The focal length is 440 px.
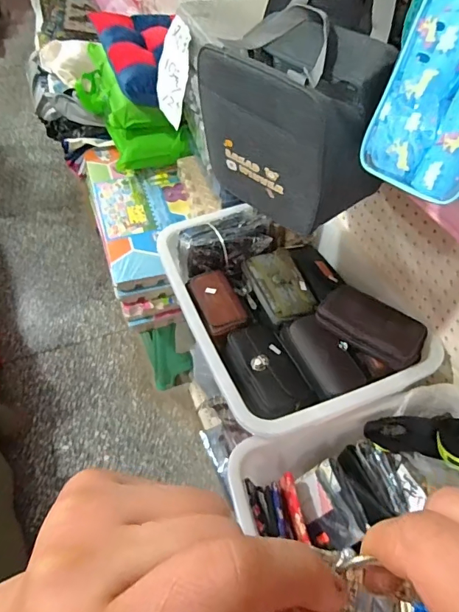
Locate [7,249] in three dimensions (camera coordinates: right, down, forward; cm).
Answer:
(-103.8, -26.4, 200.6)

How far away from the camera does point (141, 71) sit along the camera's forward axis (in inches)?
42.53

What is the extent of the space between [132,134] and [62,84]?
49.2cm

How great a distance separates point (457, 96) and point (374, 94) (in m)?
0.113

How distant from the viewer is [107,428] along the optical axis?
1445mm

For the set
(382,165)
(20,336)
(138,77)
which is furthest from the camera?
(20,336)

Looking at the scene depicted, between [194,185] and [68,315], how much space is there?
34.65 inches

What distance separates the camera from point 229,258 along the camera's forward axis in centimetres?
93.8

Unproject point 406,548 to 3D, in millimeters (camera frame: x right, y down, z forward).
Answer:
(48, 65, 119)

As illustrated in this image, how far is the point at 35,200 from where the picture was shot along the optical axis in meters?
2.223

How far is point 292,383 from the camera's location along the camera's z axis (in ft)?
2.528

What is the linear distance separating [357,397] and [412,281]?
0.253m

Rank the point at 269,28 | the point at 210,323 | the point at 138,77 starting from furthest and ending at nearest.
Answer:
the point at 138,77
the point at 210,323
the point at 269,28

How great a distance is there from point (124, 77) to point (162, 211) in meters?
0.352

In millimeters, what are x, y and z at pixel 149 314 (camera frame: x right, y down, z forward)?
(-207, 22, 1124)

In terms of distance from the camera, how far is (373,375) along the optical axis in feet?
2.598

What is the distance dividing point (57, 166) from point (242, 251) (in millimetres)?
1868

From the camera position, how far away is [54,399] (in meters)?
1.510

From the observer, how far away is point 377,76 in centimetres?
50.0

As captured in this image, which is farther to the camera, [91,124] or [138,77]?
[91,124]

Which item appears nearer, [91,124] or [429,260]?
[429,260]

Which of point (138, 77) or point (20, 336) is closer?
point (138, 77)

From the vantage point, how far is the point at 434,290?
779 mm
